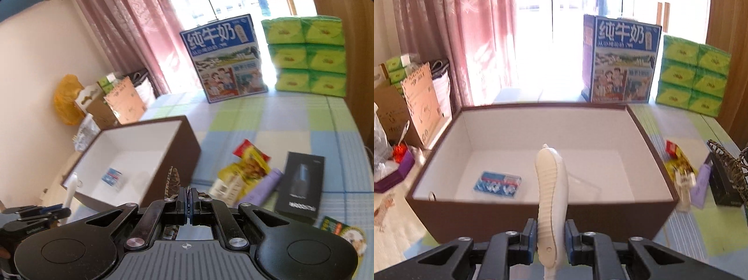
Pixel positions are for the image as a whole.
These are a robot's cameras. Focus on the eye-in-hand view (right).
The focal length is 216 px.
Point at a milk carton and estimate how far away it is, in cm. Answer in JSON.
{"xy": [623, 65], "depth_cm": 57.1}
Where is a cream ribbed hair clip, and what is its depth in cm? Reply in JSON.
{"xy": [552, 198], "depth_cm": 15.3}
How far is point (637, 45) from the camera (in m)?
0.527
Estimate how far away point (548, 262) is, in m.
0.136
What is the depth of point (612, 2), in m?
1.430
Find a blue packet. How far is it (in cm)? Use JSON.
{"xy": [498, 185], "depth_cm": 36.0}
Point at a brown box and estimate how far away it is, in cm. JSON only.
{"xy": [609, 221], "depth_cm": 24.5}
